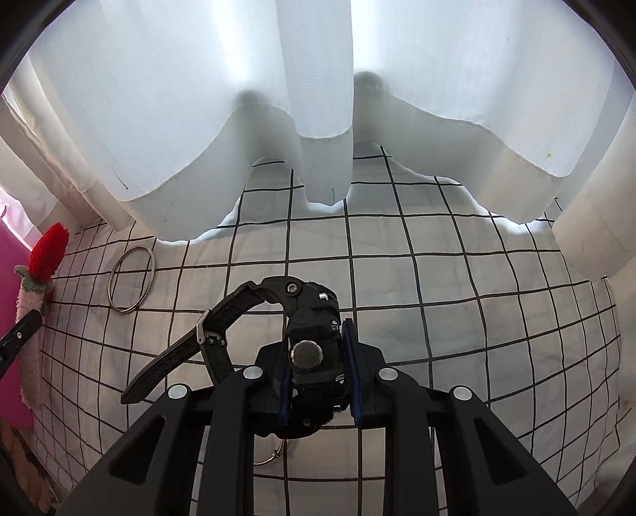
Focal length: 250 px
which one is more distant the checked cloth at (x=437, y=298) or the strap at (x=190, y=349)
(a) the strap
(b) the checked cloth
b
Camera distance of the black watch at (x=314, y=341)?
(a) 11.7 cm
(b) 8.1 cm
b
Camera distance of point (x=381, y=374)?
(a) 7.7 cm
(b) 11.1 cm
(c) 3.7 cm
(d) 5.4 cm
a
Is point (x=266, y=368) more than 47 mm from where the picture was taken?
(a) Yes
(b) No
a
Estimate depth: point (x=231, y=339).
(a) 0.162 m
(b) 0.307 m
a
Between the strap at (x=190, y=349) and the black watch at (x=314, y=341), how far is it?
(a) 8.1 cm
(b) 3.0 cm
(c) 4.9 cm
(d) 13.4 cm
a
